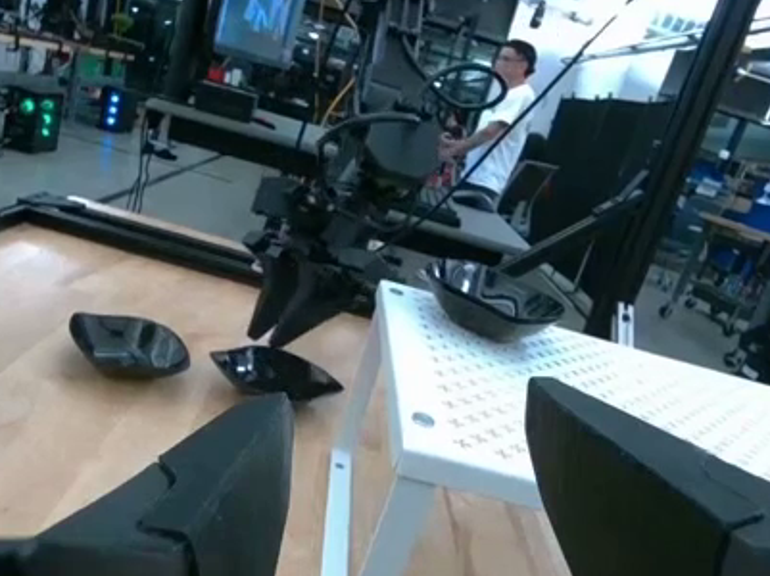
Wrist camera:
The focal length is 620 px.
<question>Need the wavy black dish @ 131,346's length. Answer in mm. Roughly is fine. Tell me briefly.</question>
<answer>Best guess, 82 millimetres.</answer>
<question>Depth comparison between the glossy black mini shaped plate @ 267,371 and the white perforated platform @ 459,375: which is farther? Answer in a sentence.</question>
<answer>The glossy black mini shaped plate is the more distant one.</answer>
<question>Please compute the straight-line distance between the white perforated platform @ 459,375 and the wavy black dish @ 131,346. Answer in mm. Roughly is fine. Tell me briefly.</question>
<answer>Roughly 280 millimetres.</answer>
